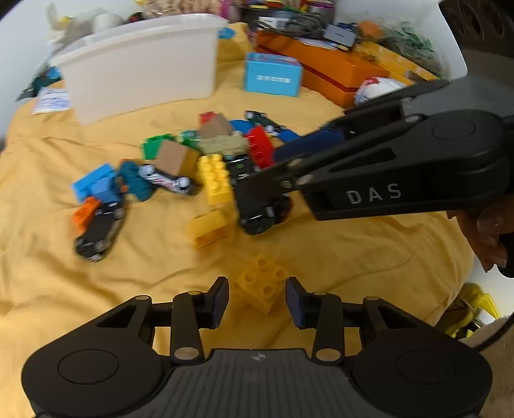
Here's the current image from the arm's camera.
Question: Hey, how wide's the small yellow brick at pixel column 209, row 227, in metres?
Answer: around 0.034 m

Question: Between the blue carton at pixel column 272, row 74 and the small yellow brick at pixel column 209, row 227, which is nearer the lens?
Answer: the small yellow brick

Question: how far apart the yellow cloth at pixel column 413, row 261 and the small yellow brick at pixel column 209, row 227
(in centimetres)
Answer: around 20.4 cm

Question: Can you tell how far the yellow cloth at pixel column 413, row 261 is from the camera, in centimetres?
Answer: around 20.8 cm

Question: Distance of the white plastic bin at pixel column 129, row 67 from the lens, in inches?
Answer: around 9.7 in

